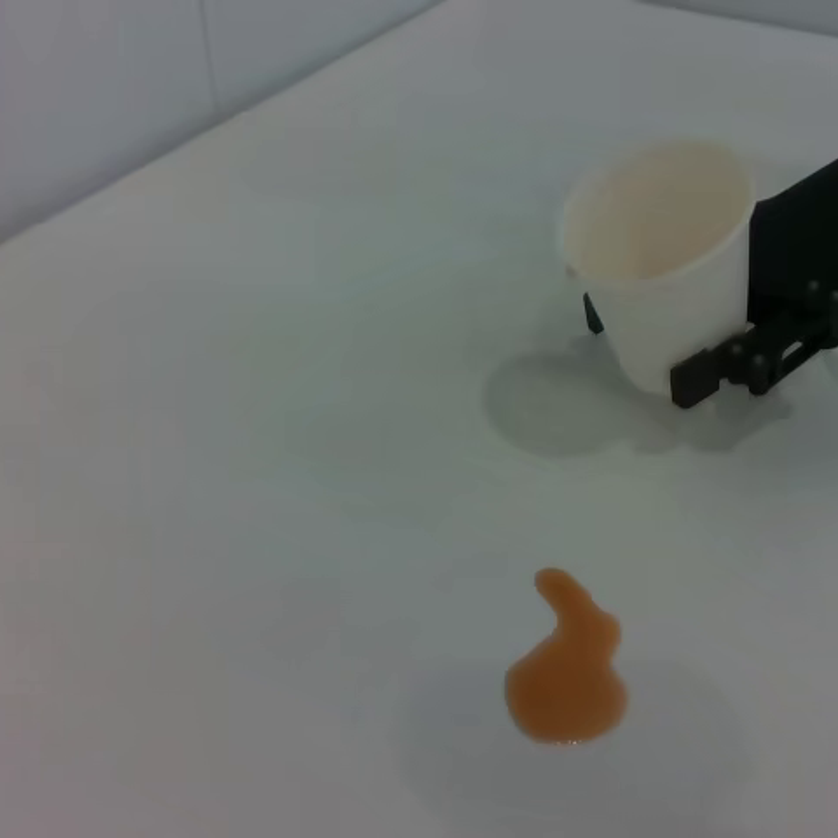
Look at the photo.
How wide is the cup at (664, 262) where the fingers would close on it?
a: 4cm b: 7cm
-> b
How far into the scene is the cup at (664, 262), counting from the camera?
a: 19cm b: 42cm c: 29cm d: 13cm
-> b
